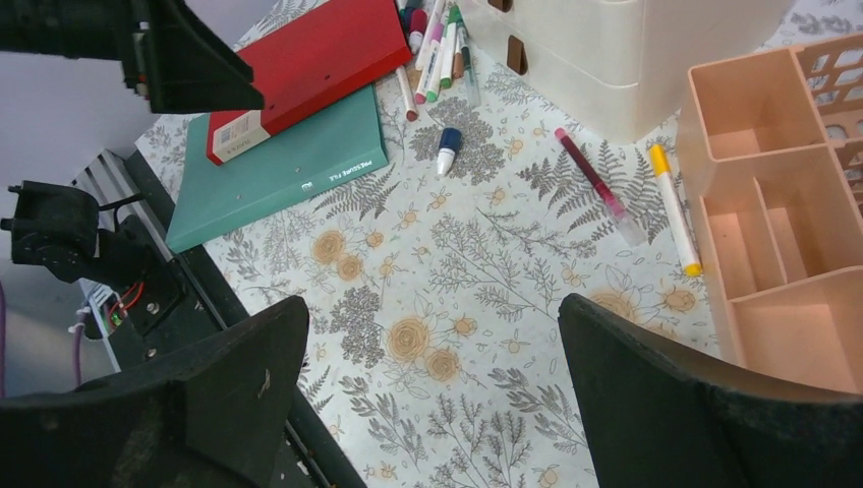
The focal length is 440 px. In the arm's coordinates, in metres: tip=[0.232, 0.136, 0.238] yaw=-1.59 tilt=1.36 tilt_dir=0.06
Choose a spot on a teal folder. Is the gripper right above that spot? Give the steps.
Teal folder: at (319, 155)
Spot straight below the gripper: (540, 398)
Error right in the image ≈ -0.229 m
Error up in the image ≈ 0.288 m
Image right, in the arm's axes = (cos(yaw), sin(yaw)) = (cos(-1.59), sin(-1.59)) = (-0.019, -1.000)
Image up, in the arm's axes = (-sin(yaw), cos(yaw)) = (1.000, -0.019)
Move = error right * image right + error up * image up = -0.229 * (-0.019, -1.000) + 0.288 * (1.000, -0.019) = (0.292, 0.224) m
Goal = tip + move = (0.232, 0.136) + (0.292, 0.224) = (0.524, 0.360) m
Length of the move = sqrt(0.292^2 + 0.224^2) = 0.368 m
Lined up (within 0.02 m)? 0.368 >= 0.02, so no
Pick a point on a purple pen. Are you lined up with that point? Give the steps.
Purple pen: at (633, 234)
Spot straight below the gripper: (540, 398)
Error right in the image ≈ 0.092 m
Error up in the image ≈ 0.127 m
Image right, in the arm's axes = (cos(yaw), sin(yaw)) = (cos(-1.59), sin(-1.59)) = (-0.019, -1.000)
Image up, in the arm's axes = (-sin(yaw), cos(yaw)) = (1.000, -0.019)
Move = error right * image right + error up * image up = 0.092 * (-0.019, -1.000) + 0.127 * (1.000, -0.019) = (0.125, -0.094) m
Goal = tip + move = (0.232, 0.136) + (0.125, -0.094) = (0.357, 0.042) m
Length of the move = sqrt(0.125^2 + (-0.094)^2) = 0.156 m
Lined up (within 0.02 m)? 0.156 >= 0.02, so no
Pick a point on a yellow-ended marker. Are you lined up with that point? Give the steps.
Yellow-ended marker: at (690, 263)
Spot straight below the gripper: (540, 398)
Error right in the image ≈ 0.126 m
Error up in the image ≈ 0.091 m
Image right, in the arm's axes = (cos(yaw), sin(yaw)) = (cos(-1.59), sin(-1.59)) = (-0.019, -1.000)
Image up, in the arm's axes = (-sin(yaw), cos(yaw)) = (1.000, -0.019)
Move = error right * image right + error up * image up = 0.126 * (-0.019, -1.000) + 0.091 * (1.000, -0.019) = (0.089, -0.128) m
Goal = tip + move = (0.232, 0.136) + (0.089, -0.128) = (0.321, 0.008) m
Length of the move = sqrt(0.089^2 + (-0.128)^2) = 0.156 m
Lined up (within 0.02 m)? 0.156 >= 0.02, so no
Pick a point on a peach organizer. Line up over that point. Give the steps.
Peach organizer: at (771, 114)
Spot straight below the gripper: (540, 398)
Error right in the image ≈ 0.202 m
Error up in the image ≈ 0.193 m
Image right, in the arm's axes = (cos(yaw), sin(yaw)) = (cos(-1.59), sin(-1.59)) = (-0.019, -1.000)
Image up, in the arm's axes = (-sin(yaw), cos(yaw)) = (1.000, -0.019)
Move = error right * image right + error up * image up = 0.202 * (-0.019, -1.000) + 0.193 * (1.000, -0.019) = (0.189, -0.206) m
Goal = tip + move = (0.232, 0.136) + (0.189, -0.206) = (0.421, -0.070) m
Length of the move = sqrt(0.189^2 + (-0.206)^2) = 0.280 m
Lined up before moving (within 0.02 m)? 0.280 >= 0.02, so no
